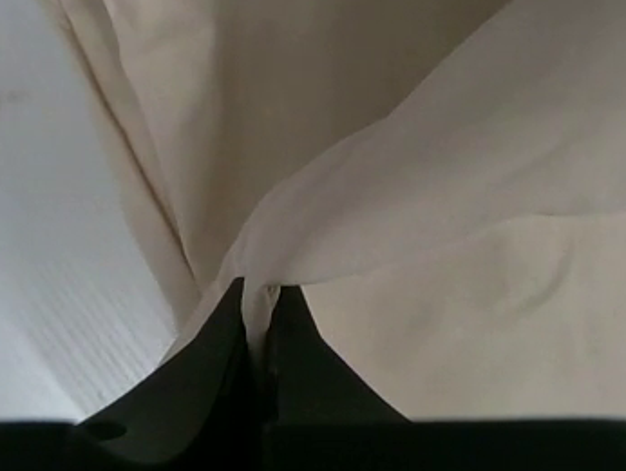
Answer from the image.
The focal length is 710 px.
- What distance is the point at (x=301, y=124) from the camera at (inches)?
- 10 inches
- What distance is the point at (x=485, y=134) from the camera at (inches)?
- 8 inches
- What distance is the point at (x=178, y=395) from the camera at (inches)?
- 3 inches
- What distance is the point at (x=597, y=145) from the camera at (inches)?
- 9 inches
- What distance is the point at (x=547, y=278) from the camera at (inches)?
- 10 inches
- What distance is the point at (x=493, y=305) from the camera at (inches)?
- 10 inches
